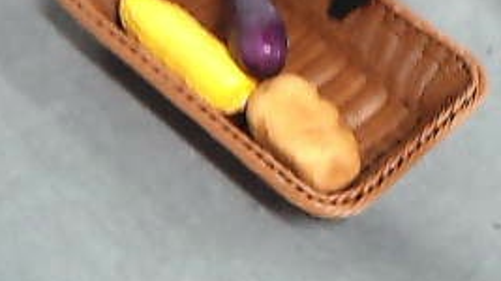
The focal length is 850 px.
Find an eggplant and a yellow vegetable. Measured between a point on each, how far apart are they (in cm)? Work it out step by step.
Eggplant: at (256, 23), depth ≈ 60.6 cm
Yellow vegetable: at (160, 23), depth ≈ 61.4 cm
Difference across the image ≈ 6.9 cm
Depth difference = 61.4 - 60.6 = 0.8 cm
Total distance = sqrt(difference across the image^2 + depth difference^2) = sqrt(6.9^2 + 0.8^2) = 6.9 cm
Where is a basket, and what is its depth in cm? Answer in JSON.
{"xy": [402, 85], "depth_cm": 66.8}
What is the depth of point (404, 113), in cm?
66.9
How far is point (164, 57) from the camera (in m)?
0.609
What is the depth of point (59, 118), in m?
0.613
